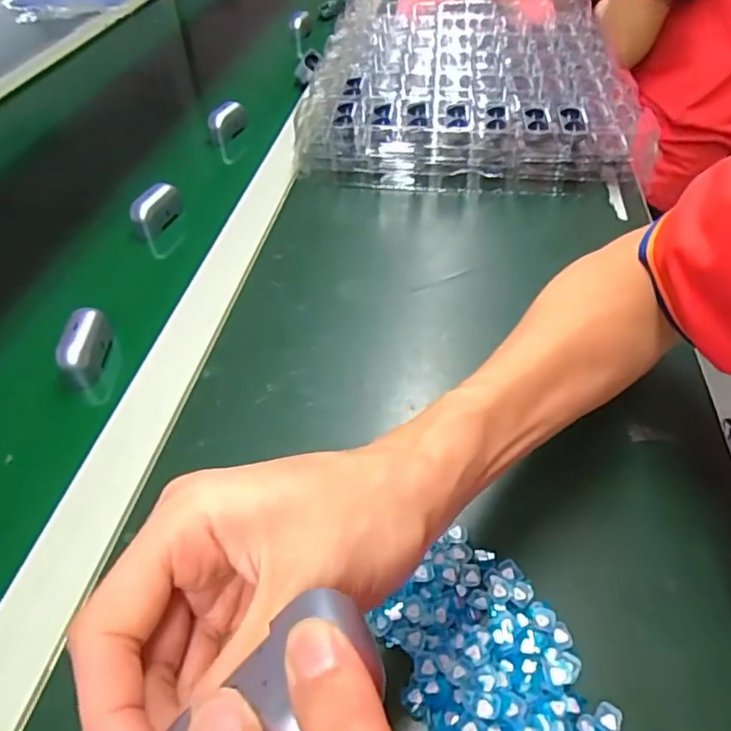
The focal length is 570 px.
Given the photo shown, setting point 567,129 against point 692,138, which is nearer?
point 567,129

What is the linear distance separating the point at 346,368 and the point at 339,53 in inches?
19.09

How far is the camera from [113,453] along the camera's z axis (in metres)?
0.351

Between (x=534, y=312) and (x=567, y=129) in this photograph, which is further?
(x=567, y=129)

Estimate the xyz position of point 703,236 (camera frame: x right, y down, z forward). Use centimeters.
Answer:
(15.5, -5.9, 26.3)

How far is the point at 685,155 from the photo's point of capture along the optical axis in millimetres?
861

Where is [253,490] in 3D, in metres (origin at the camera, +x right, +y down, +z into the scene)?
(-0.034, 0.038, 0.175)

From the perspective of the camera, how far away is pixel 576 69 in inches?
27.22

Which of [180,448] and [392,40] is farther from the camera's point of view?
[392,40]

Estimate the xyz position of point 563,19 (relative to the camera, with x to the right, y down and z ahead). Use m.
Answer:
(0.276, -0.484, 0.802)

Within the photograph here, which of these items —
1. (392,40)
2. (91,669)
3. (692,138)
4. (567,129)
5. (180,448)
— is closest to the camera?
(91,669)

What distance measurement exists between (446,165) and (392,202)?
2.48 inches

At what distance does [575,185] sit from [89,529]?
50.9 centimetres

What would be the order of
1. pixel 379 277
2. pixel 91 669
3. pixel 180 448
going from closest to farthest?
pixel 91 669 → pixel 180 448 → pixel 379 277

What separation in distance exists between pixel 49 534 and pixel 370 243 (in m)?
0.350

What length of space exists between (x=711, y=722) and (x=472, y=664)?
104mm

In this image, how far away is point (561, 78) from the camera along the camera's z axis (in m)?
0.676

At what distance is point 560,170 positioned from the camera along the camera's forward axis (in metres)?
0.557

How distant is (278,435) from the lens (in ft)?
1.204

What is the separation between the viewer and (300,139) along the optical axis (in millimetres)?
586

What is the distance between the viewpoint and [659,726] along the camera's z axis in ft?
0.818

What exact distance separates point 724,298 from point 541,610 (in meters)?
0.170

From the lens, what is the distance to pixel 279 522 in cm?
16.8
